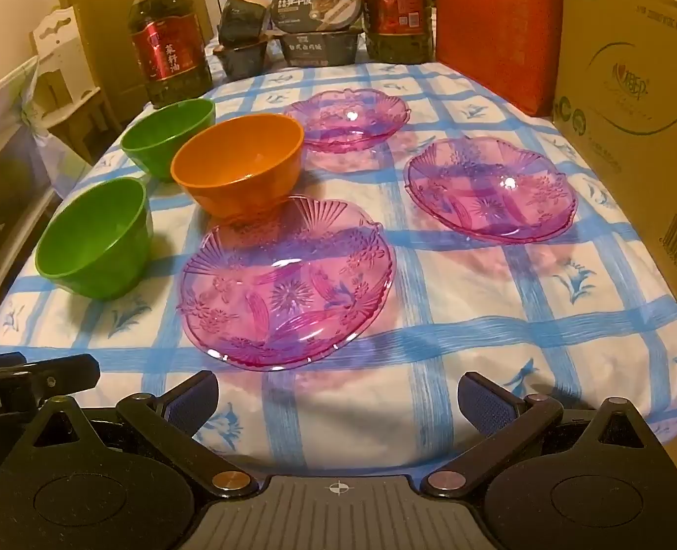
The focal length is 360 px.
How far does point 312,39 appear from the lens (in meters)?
0.674

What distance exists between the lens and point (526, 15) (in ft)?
1.347

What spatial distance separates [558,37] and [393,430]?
1.923 ft

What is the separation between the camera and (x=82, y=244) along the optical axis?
36.4 centimetres

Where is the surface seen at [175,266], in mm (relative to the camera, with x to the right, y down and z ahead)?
(-174, -10, 366)

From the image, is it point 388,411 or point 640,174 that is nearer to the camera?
point 388,411

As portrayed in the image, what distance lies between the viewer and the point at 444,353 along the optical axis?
0.876 ft

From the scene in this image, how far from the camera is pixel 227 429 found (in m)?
0.256

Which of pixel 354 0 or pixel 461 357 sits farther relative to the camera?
pixel 354 0

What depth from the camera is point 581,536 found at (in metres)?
0.035

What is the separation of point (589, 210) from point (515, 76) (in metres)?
0.315

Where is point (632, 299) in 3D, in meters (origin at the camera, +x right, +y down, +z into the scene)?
(0.284, 0.020, 0.271)

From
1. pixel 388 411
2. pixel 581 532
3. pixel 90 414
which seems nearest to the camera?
pixel 581 532

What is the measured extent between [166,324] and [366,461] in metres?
0.218

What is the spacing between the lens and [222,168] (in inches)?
16.66

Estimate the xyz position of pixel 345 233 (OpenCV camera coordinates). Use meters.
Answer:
(0.006, -0.039, 0.341)

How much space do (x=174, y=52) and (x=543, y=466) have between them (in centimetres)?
86.4

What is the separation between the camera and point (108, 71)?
1688mm

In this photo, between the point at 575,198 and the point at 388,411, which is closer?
the point at 388,411

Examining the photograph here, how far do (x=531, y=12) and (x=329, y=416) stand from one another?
0.610 meters

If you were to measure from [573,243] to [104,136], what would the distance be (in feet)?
8.183

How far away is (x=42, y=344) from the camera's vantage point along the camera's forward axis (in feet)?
1.031

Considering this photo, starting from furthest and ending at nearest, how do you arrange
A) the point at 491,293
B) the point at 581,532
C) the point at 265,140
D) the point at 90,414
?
the point at 265,140 → the point at 491,293 → the point at 90,414 → the point at 581,532
